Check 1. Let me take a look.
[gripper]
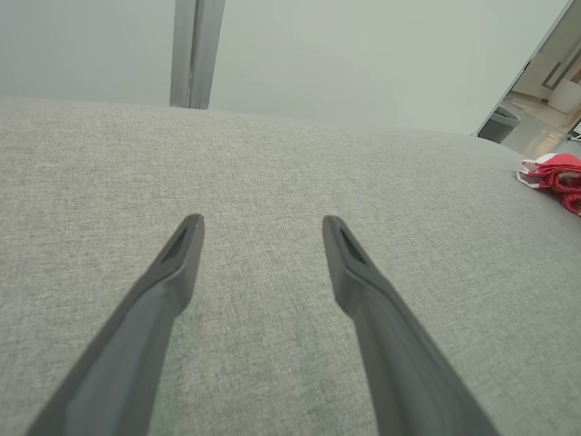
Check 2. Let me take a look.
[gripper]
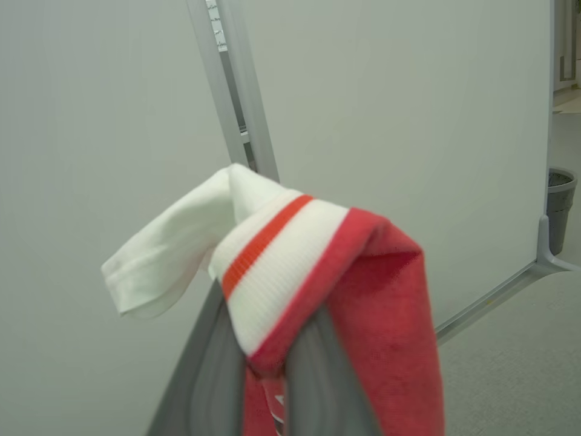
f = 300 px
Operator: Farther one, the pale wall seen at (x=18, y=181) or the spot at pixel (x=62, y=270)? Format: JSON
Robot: {"value": "spot at pixel (x=62, y=270)"}
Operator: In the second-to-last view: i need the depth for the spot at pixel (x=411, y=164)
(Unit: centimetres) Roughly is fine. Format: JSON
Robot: {"value_cm": 30}
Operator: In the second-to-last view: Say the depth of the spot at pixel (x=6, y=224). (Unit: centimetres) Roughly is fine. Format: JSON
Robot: {"value_cm": 11}
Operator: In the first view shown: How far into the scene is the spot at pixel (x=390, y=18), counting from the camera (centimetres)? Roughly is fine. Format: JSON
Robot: {"value_cm": 62}
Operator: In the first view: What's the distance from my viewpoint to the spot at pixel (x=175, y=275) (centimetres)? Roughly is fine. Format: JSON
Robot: {"value_cm": 7}
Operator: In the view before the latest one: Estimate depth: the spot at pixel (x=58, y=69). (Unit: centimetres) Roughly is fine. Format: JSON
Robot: {"value_cm": 41}
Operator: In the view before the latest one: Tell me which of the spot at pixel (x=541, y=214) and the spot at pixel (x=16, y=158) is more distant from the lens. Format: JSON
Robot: {"value": "spot at pixel (x=541, y=214)"}
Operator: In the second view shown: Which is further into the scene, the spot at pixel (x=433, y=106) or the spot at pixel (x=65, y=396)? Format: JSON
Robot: {"value": "spot at pixel (x=433, y=106)"}
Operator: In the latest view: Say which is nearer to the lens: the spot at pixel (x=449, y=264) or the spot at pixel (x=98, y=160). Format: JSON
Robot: {"value": "spot at pixel (x=98, y=160)"}
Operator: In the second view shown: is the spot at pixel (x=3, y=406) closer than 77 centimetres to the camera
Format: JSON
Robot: {"value": true}
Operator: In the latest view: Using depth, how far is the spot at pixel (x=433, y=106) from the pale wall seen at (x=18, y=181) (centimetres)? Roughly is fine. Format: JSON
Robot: {"value_cm": 73}
